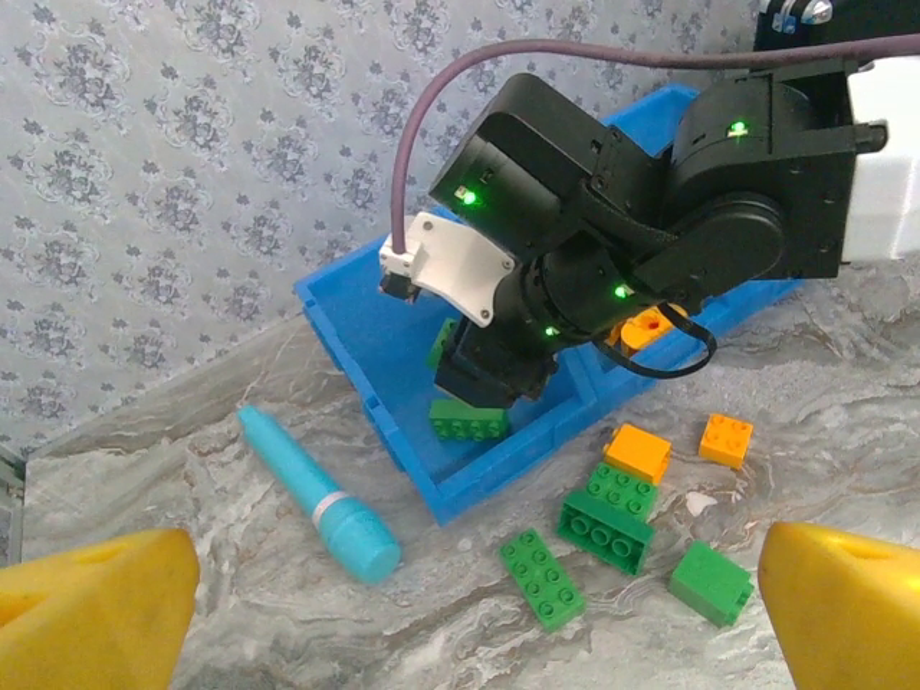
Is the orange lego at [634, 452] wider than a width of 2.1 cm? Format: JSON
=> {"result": true}
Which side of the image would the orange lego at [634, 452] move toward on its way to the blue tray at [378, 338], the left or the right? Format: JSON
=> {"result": "left"}
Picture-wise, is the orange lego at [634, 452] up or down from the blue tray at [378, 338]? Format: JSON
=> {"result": "down"}
